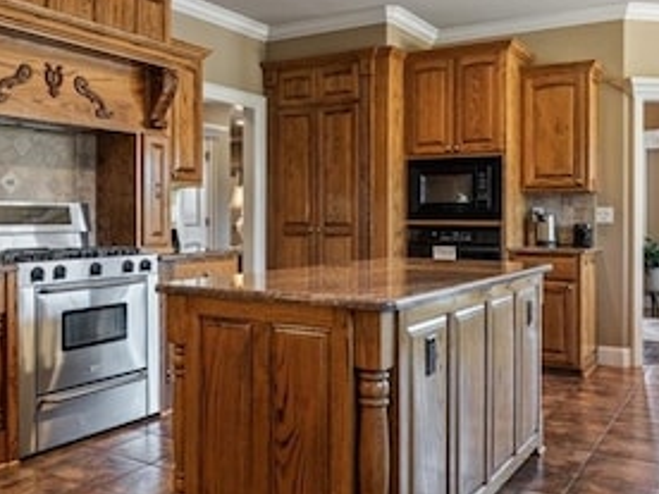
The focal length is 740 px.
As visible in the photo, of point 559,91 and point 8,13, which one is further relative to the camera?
point 559,91

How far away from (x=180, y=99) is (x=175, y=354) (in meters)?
2.61

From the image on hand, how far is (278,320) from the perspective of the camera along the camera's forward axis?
214 centimetres

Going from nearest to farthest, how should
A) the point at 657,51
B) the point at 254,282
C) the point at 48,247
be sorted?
1. the point at 254,282
2. the point at 48,247
3. the point at 657,51

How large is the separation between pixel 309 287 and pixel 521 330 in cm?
123

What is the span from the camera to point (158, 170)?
172 inches

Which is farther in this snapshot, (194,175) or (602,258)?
(602,258)

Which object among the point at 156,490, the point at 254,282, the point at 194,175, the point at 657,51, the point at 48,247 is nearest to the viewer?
the point at 254,282

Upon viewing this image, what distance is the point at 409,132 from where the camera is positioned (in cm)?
561

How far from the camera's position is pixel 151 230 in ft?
14.2

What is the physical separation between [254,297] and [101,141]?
2.62 meters

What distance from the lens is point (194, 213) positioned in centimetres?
708

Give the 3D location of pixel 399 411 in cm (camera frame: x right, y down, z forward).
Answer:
(19, 46, 208)

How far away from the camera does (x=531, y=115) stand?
5519 mm

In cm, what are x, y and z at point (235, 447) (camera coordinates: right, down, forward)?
(-29, 61, 225)

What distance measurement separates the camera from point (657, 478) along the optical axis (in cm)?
323

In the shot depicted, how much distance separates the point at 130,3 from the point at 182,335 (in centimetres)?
255

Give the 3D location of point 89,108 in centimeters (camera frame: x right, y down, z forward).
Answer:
(-131, -75, 390)

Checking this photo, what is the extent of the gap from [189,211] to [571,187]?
3474 millimetres

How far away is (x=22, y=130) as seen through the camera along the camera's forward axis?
12.9ft

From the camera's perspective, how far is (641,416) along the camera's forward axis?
4.22m

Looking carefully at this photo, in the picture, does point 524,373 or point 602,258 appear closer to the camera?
point 524,373

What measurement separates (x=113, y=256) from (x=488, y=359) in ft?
6.43
